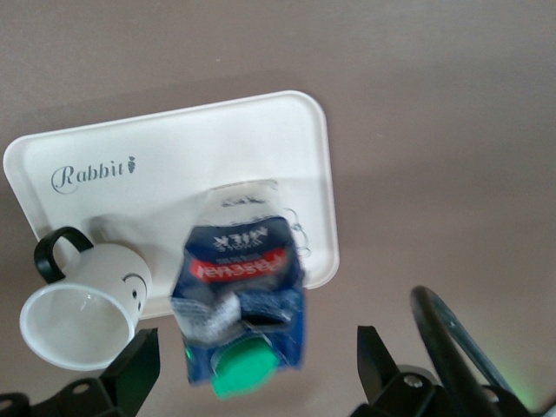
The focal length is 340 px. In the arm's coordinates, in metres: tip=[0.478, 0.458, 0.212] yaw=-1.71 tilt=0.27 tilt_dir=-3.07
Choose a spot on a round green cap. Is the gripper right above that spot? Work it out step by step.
Round green cap: pixel (248, 364)
Spot straight below the gripper: (257, 320)
Error right in the picture ≈ -0.005 m
Error up in the picture ≈ -0.019 m
Picture right, in the arm's axes = (cos(yaw), sin(yaw)) = (cos(-1.71), sin(-1.71)) = (-0.139, -0.990)
Picture up, in the arm's axes = (-sin(yaw), cos(yaw)) = (0.990, -0.139)
Move = error right × picture right + error up × picture up = -0.005 × (-0.139, -0.990) + (-0.019) × (0.990, -0.139) = (-0.018, 0.008) m
Goal = tip + move = (0.478, 0.458) + (-0.018, 0.008) = (0.460, 0.466) m
Length of the move = √((-0.018)² + 0.008²) = 0.01970 m
Lined up (within 0.02 m)? 0.01970 < 0.02, so yes
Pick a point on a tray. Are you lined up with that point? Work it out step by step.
Tray: pixel (128, 182)
Spot straight below the gripper: (257, 320)
Error right in the picture ≈ -0.129 m
Error up in the picture ≈ 0.018 m
Picture right, in the arm's axes = (cos(yaw), sin(yaw)) = (cos(-1.71), sin(-1.71)) = (-0.139, -0.990)
Picture up, in the arm's axes = (-sin(yaw), cos(yaw)) = (0.990, -0.139)
Move = error right × picture right + error up × picture up = -0.129 × (-0.139, -0.990) + 0.018 × (0.990, -0.139) = (0.036, 0.125) m
Goal = tip + move = (0.478, 0.458) + (0.036, 0.125) = (0.514, 0.583) m
Length of the move = √(0.036² + 0.125²) = 0.130 m
Lined up (within 0.02 m)? 0.130 ≥ 0.02, so no
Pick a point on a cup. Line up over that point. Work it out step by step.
Cup: pixel (78, 321)
Spot straight below the gripper: (257, 320)
Error right in the picture ≈ -0.185 m
Error up in the picture ≈ -0.114 m
Picture right, in the arm's axes = (cos(yaw), sin(yaw)) = (cos(-1.71), sin(-1.71)) = (-0.139, -0.990)
Picture up, in the arm's axes = (-sin(yaw), cos(yaw)) = (0.990, -0.139)
Move = error right × picture right + error up × picture up = -0.185 × (-0.139, -0.990) + (-0.114) × (0.990, -0.139) = (-0.087, 0.199) m
Goal = tip + move = (0.478, 0.458) + (-0.087, 0.199) = (0.391, 0.657) m
Length of the move = √((-0.087)² + 0.199²) = 0.217 m
Lined up before the move (within 0.02 m)? 0.217 ≥ 0.02, so no
